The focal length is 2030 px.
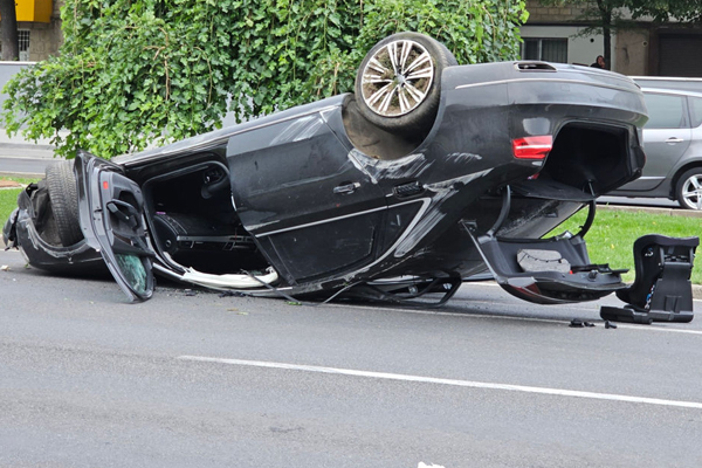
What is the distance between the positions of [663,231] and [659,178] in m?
5.92

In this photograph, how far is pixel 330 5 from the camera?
75.3 feet

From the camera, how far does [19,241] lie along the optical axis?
57.1ft

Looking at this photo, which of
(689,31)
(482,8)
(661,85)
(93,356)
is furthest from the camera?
(689,31)

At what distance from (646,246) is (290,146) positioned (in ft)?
8.72

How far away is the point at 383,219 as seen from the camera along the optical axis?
46.6 feet

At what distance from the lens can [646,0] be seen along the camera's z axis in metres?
46.1

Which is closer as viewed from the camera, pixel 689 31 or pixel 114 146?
pixel 114 146

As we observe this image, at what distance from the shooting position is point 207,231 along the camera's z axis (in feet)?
56.1

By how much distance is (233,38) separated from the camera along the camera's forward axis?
2398 centimetres

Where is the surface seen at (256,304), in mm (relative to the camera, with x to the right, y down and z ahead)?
(-722, 543, 15553)

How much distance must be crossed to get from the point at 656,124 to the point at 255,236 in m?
16.1

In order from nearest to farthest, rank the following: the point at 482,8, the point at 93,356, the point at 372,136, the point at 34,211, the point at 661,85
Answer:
the point at 93,356
the point at 372,136
the point at 34,211
the point at 482,8
the point at 661,85

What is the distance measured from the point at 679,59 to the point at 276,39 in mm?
33835

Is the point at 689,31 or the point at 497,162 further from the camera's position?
the point at 689,31

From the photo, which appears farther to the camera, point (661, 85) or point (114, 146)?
point (661, 85)

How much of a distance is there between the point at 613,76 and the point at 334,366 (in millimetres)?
3281

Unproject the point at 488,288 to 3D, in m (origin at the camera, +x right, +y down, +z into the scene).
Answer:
(1.29, 0.51, 19.00)

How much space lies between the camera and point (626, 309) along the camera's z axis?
15.0 meters

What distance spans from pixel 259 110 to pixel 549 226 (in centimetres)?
966

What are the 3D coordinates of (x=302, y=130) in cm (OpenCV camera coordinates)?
(-34, -73, 1437)

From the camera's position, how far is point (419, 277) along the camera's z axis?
52.3 feet

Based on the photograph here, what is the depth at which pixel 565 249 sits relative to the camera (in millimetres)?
14832
